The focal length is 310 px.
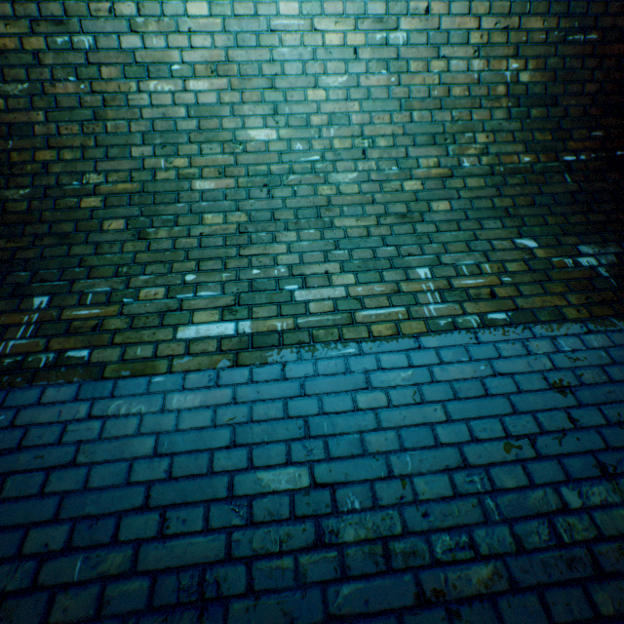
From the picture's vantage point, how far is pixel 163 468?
123 cm

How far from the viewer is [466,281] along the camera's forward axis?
1866 mm

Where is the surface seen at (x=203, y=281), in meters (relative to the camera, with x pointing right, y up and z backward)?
(-0.63, 0.18, -1.82)

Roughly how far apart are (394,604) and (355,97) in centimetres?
283

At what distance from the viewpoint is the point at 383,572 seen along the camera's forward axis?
3.43ft

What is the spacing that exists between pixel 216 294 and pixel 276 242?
0.52 metres

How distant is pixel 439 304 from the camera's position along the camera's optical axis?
5.77 feet

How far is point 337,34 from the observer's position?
7.36 feet

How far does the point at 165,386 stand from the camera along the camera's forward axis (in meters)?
1.45

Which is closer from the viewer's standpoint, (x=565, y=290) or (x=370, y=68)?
(x=565, y=290)

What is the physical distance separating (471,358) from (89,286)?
2.12 metres

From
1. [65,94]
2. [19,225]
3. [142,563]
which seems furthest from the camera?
[65,94]

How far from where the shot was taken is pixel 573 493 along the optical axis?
1.20 metres

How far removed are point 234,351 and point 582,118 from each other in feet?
10.4

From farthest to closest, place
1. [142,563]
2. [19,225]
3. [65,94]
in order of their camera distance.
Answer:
[65,94] → [19,225] → [142,563]

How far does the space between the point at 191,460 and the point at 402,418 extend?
90 cm

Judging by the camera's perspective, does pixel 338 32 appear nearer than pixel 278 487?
No

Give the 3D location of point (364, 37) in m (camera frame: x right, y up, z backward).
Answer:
(0.38, 1.99, -2.26)

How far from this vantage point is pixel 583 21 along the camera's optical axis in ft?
7.81

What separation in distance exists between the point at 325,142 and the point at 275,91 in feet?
1.68

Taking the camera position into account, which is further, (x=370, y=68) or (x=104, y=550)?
(x=370, y=68)

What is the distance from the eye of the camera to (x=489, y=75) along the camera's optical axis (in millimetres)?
2381

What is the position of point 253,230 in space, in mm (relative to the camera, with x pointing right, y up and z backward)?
(-378, 530, -2031)
